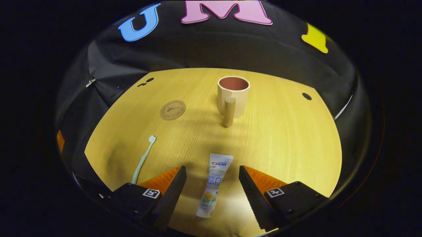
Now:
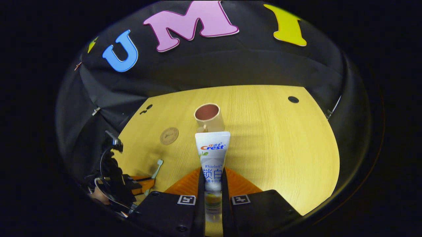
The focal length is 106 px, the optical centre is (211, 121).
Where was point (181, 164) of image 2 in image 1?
[188, 145]
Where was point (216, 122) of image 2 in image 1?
[243, 97]
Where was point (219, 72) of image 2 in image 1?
[239, 55]
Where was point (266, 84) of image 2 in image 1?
[281, 77]
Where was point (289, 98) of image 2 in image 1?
[303, 94]
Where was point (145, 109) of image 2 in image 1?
[145, 82]
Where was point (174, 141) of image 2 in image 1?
[179, 116]
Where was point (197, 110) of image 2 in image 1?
[221, 80]
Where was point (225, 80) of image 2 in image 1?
[242, 64]
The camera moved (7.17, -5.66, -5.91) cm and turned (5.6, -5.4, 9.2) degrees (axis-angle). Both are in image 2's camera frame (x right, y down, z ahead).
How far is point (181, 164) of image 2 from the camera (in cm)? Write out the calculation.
Same point in image 1: (188, 145)
Lens distortion: too large to triangulate
Depth ≈ 29.3 cm
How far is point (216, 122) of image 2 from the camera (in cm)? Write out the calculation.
Same point in image 1: (243, 97)
Lens distortion: too large to triangulate
Depth ≈ 28.7 cm
